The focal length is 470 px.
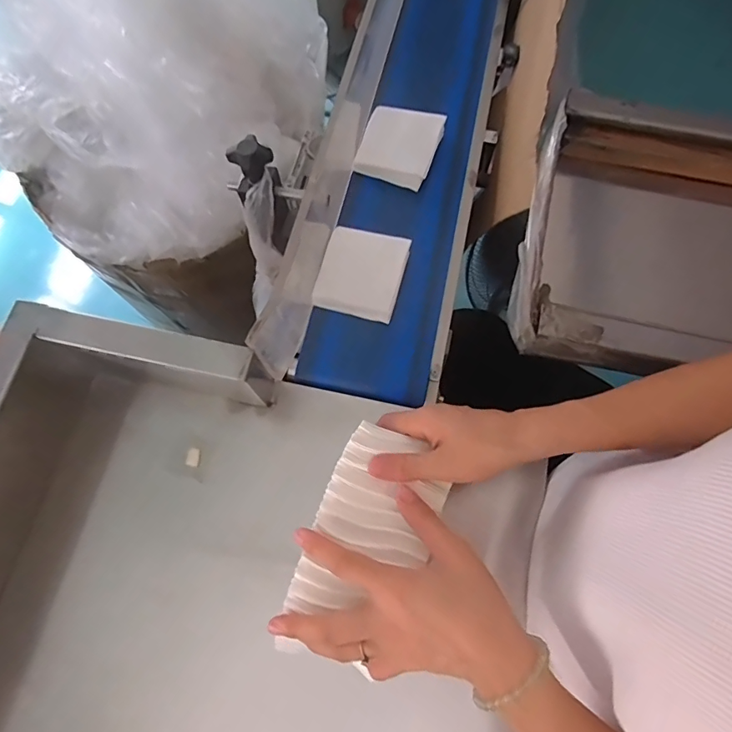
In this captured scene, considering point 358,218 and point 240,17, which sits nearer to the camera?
point 358,218

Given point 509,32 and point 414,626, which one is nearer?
point 414,626

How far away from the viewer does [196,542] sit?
1.555ft

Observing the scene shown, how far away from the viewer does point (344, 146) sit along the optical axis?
583 mm

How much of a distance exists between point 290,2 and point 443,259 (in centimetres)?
159.1

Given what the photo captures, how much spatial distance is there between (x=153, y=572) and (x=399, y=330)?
35.3cm

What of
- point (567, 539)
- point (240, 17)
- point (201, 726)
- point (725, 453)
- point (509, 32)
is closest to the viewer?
point (725, 453)

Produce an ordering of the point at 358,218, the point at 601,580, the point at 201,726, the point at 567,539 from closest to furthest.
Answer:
the point at 601,580, the point at 567,539, the point at 201,726, the point at 358,218

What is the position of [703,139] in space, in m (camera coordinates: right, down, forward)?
(0.371, -0.249, 0.513)

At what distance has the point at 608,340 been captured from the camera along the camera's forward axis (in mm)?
431

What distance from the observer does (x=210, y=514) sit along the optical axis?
481 millimetres

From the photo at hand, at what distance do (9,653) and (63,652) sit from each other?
0.152ft

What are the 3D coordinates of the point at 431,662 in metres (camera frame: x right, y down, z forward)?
(0.045, 0.202, 0.319)

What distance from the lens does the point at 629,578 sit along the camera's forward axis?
0.28 metres

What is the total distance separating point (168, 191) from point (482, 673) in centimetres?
77.8

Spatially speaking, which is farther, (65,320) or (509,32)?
(509,32)

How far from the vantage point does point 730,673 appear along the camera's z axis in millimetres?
212

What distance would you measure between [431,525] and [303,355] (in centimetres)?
25.0

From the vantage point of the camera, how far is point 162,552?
472mm

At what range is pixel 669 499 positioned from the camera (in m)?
0.27

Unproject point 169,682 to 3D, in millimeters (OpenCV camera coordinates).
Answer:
(-183, 296, 441)

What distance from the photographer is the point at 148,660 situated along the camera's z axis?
447 millimetres

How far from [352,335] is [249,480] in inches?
7.51
